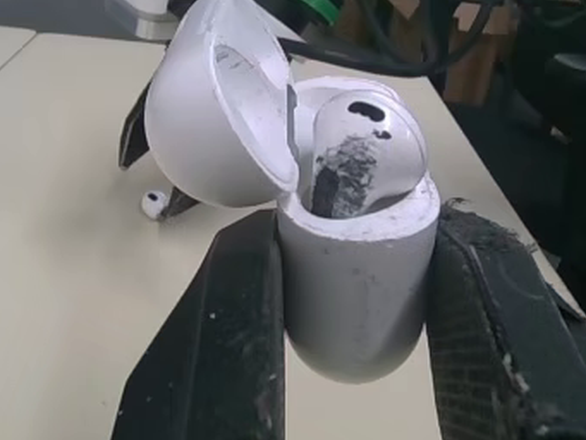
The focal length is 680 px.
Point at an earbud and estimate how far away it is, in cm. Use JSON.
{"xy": [368, 138], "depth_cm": 8.4}
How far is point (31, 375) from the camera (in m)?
0.25
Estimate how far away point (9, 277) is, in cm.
30.1
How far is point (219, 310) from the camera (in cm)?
6.9
